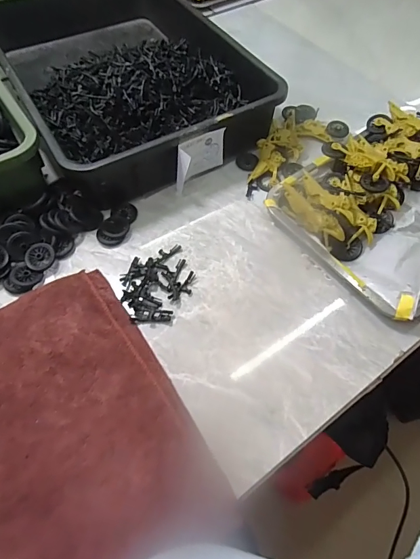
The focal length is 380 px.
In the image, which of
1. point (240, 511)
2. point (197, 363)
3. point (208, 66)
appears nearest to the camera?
point (240, 511)

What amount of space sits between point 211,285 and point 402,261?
250mm

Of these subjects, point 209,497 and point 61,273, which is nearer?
point 209,497

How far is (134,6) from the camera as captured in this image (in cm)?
81.9

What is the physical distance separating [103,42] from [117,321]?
0.681m

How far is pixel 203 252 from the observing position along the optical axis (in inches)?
20.65

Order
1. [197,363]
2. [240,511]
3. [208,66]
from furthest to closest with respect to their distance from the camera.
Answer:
[208,66], [197,363], [240,511]

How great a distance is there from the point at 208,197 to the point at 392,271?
28.0cm

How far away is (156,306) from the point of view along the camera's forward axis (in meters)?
0.476

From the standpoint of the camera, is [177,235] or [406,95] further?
[406,95]

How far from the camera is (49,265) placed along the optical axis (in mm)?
503

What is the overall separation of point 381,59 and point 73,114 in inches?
25.92

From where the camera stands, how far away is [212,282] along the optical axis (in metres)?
0.501

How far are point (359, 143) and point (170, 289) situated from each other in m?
0.357

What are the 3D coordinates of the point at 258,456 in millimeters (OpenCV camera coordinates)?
(50, 181, 401)

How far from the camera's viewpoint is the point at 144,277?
0.496 m

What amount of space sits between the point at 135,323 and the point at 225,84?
45.2 cm

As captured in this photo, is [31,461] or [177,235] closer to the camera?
[31,461]

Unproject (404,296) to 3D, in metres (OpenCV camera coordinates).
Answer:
(0.240, 0.021, 0.463)

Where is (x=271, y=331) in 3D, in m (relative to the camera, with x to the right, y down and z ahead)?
(0.077, 0.064, 0.473)

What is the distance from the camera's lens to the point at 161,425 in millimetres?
407

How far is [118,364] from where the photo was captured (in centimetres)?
43.8

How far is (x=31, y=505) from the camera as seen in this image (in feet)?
1.216
